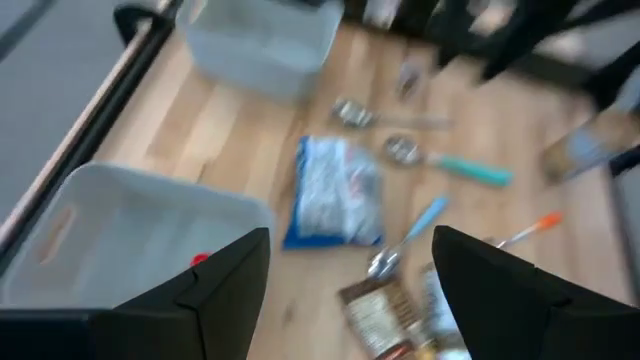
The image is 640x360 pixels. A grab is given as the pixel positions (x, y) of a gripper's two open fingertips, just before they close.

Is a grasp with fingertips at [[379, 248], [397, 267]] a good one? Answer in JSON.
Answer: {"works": false, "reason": "slips"}

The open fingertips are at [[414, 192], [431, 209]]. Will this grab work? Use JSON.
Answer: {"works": false, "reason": "finger_hits_object"}

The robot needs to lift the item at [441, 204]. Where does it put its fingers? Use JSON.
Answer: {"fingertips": [[405, 222], [422, 240]]}

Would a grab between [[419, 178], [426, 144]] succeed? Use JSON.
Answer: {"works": false, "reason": "misses"}

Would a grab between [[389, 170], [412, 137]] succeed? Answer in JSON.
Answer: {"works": true}

